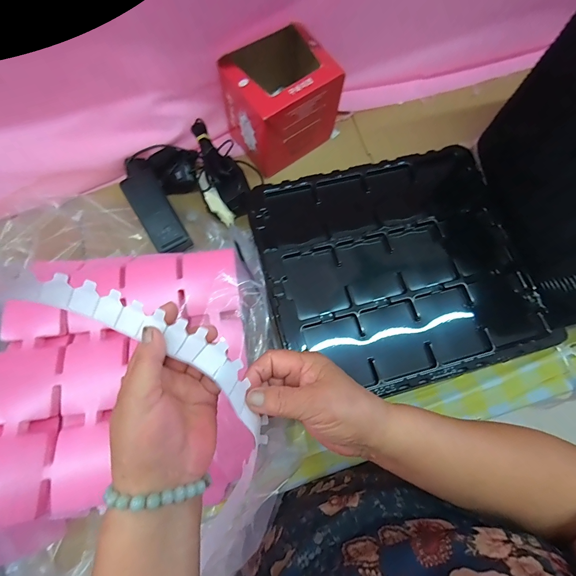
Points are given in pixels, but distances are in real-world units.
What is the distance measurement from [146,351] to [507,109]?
1.963ft

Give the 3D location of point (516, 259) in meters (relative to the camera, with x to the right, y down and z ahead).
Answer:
(0.336, -0.042, 0.462)

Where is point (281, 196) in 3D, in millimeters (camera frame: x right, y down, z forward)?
(-10, -138, 477)

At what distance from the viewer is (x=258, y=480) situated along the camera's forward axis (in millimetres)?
409

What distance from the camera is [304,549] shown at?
0.265 meters

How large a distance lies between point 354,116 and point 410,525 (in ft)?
2.074

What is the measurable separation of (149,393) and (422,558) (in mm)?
217

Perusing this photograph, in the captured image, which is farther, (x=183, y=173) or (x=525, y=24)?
(x=525, y=24)

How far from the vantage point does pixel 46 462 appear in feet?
1.206

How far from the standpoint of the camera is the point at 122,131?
0.544m

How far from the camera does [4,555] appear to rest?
0.349 meters

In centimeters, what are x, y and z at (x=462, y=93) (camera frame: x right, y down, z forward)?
(35.0, -38.8, 62.8)

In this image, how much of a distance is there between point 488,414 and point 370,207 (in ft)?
1.146

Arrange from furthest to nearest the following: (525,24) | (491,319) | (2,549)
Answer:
(525,24) > (491,319) > (2,549)

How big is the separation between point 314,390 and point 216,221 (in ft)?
1.131

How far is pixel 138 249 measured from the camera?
1.709ft

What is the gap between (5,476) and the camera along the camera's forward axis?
34.4 centimetres

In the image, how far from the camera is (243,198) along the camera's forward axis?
47.6 cm

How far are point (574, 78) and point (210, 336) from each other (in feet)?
1.701

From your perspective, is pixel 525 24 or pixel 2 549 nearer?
pixel 2 549

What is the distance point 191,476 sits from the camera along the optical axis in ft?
0.742

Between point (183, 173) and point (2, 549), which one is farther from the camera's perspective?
point (183, 173)

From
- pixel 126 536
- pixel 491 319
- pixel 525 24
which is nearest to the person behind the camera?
pixel 126 536
